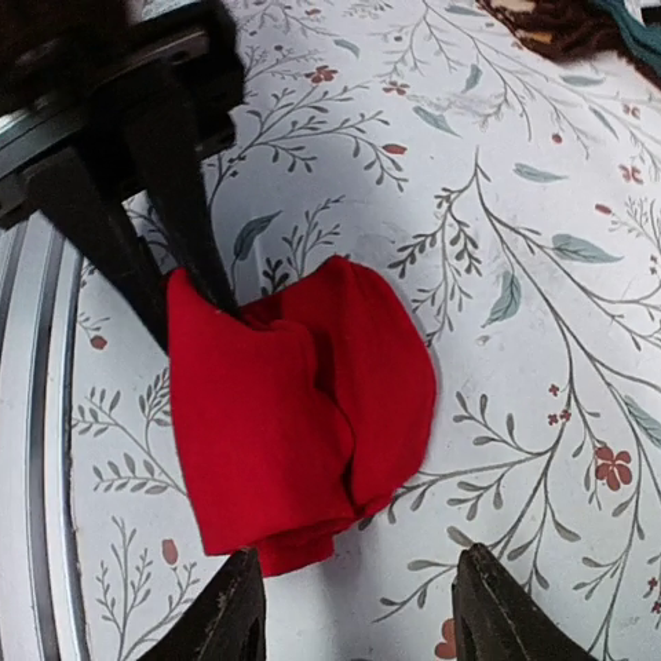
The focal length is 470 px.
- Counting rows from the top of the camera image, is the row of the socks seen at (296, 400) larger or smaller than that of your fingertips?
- Smaller.
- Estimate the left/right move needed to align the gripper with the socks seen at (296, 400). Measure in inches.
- Left by 0.6 inches.
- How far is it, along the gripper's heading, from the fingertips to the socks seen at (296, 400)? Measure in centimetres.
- 4.2 centimetres.
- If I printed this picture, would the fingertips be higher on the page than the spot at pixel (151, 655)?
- Yes.
